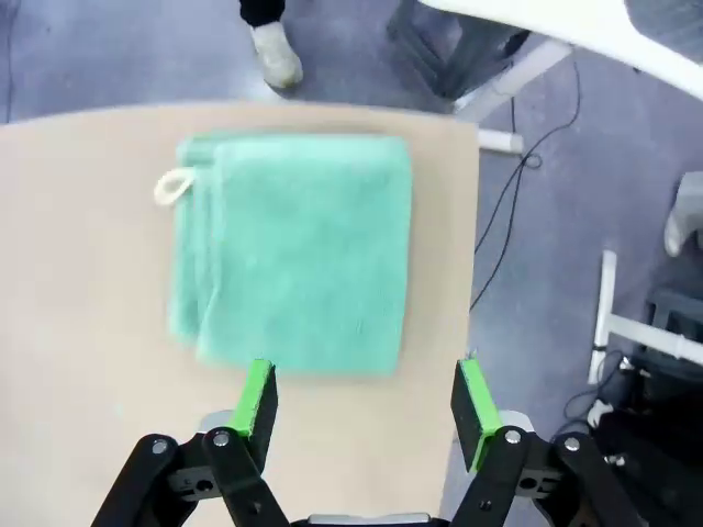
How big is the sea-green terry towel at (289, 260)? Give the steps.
Physical size ≈ 17.4 cm
Endpoints: (283, 371), (297, 136)
Size in pixels = √((297 − 283)² + (371 − 136)²) = 235 px
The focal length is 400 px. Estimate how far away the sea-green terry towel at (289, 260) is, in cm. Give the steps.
Distance = focal length × physical size / size in pixels = 400 × 17.4 / 235 = 29.6 cm
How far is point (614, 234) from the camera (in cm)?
125.3
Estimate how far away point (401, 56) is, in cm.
115.8
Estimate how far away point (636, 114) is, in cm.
121.6
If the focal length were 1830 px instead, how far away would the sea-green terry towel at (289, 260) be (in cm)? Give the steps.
Distance = focal length × physical size / size in pixels = 1830 × 17.4 / 235 = 135.5 cm
